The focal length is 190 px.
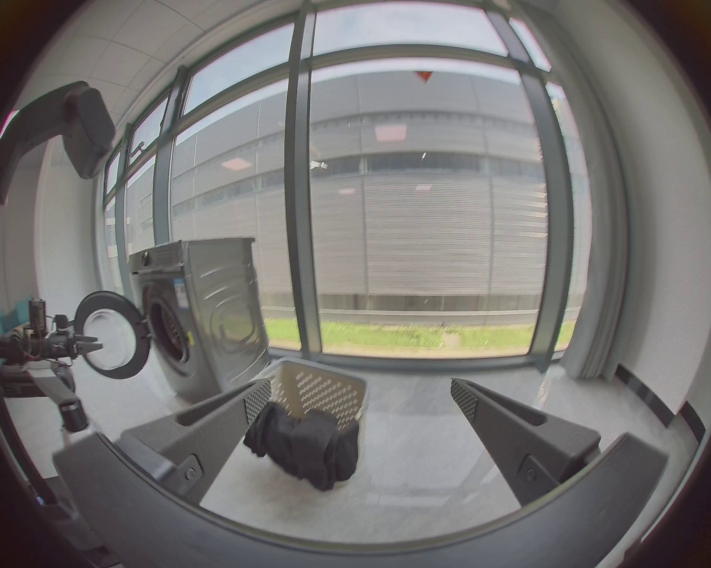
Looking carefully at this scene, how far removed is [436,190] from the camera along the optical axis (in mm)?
890

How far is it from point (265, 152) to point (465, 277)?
1.419 metres

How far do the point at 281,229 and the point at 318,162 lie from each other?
0.445m

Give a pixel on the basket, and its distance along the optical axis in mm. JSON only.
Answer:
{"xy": [314, 385], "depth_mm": 683}

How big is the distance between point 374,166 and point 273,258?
2.595ft

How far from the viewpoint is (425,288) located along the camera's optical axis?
102.7cm

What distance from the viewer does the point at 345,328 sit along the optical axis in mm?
1186

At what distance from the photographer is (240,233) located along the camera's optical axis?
114.8 centimetres

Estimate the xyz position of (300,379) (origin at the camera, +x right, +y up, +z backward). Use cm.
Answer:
(-21.8, -38.2, -70.5)

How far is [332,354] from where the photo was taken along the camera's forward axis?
4.069 feet

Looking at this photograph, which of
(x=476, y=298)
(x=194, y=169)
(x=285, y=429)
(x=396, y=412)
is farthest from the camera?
(x=194, y=169)

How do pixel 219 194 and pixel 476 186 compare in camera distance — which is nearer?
pixel 476 186

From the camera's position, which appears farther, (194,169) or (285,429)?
(194,169)

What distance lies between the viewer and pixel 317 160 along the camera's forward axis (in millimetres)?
963

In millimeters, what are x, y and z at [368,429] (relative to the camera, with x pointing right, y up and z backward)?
(58, -635, -715)

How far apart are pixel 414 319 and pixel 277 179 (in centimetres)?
117.2

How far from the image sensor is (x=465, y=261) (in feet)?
3.126

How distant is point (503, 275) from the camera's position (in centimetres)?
92.9
